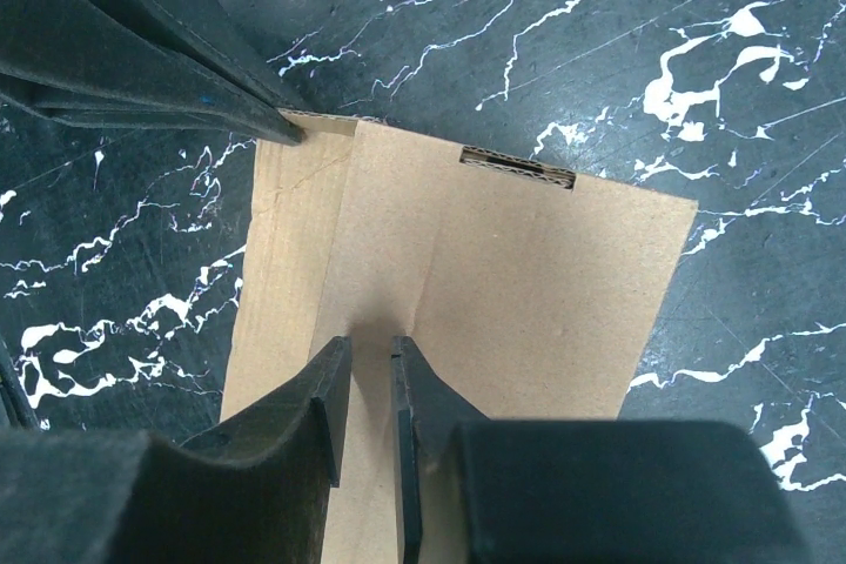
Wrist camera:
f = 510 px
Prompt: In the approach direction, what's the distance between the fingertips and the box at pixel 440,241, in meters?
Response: 0.018 m

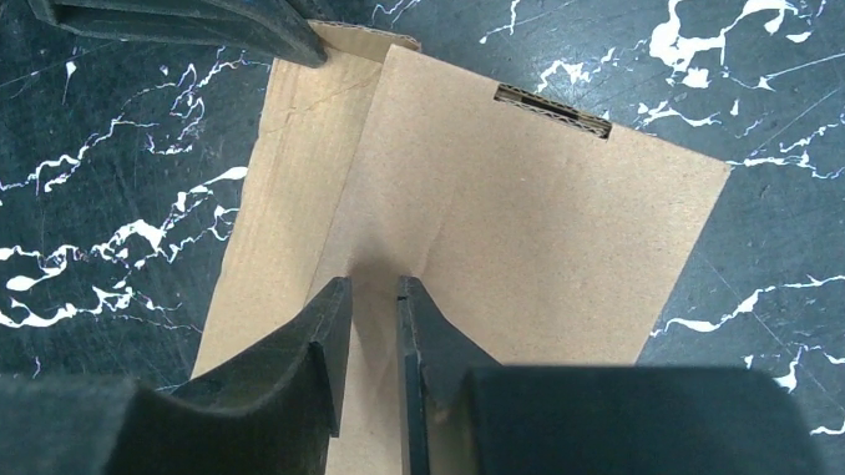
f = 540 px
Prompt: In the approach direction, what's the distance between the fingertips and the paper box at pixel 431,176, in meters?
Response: 0.020 m

